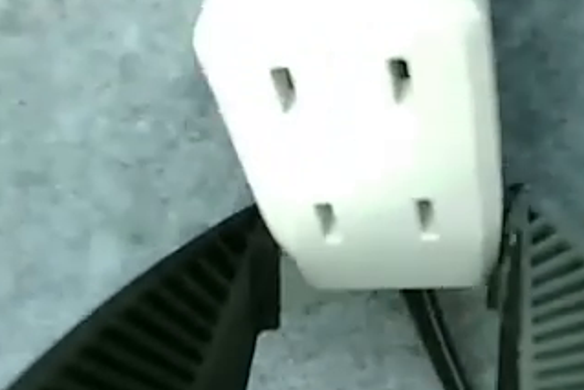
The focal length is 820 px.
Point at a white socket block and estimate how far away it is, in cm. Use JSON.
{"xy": [345, 28], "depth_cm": 8.2}
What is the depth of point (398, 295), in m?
0.139
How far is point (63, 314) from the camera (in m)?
0.134
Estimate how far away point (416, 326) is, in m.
0.142
